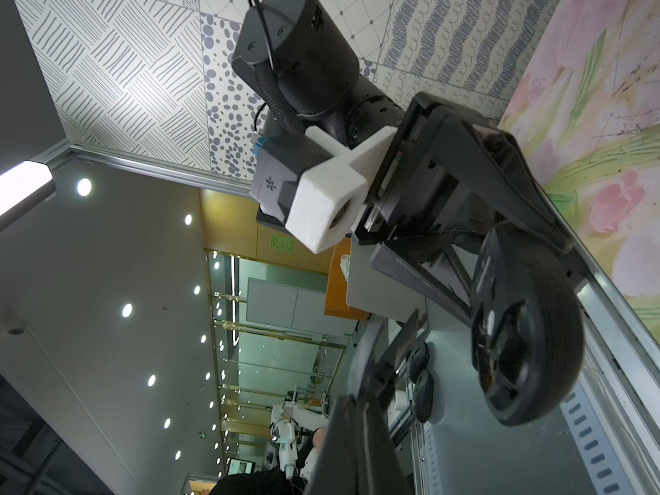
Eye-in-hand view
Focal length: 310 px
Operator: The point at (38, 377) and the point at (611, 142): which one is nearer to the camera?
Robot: the point at (611, 142)
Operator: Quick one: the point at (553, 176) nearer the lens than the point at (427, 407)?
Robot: yes
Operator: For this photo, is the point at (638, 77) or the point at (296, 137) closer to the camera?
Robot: the point at (296, 137)
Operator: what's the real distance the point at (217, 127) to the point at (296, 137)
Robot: 0.638m
